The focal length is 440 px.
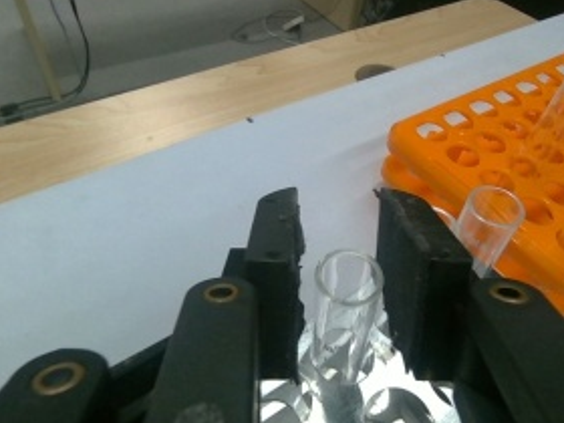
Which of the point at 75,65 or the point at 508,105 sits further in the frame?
the point at 75,65

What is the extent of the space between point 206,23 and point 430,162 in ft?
6.01

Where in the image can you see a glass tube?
(347,305)

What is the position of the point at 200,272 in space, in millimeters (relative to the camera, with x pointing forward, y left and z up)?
(228, 42, -32)

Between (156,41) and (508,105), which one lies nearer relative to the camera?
(508,105)

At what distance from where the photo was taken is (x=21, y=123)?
33.0 centimetres

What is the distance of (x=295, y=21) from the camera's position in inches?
72.54

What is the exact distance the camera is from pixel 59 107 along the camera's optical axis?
1.43 metres

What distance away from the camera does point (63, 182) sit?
292 millimetres

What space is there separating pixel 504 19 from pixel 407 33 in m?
0.13

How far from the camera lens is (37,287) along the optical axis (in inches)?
8.55

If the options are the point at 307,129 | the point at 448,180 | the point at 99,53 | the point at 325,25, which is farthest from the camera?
the point at 325,25

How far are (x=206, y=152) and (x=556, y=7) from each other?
1.13 metres

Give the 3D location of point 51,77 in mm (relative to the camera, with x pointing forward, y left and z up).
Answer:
(1446, 750, 436)

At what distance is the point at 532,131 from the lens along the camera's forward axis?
23.2 cm

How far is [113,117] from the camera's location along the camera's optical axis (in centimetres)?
34.1

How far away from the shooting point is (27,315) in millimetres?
207

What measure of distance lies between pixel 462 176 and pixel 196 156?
0.534ft
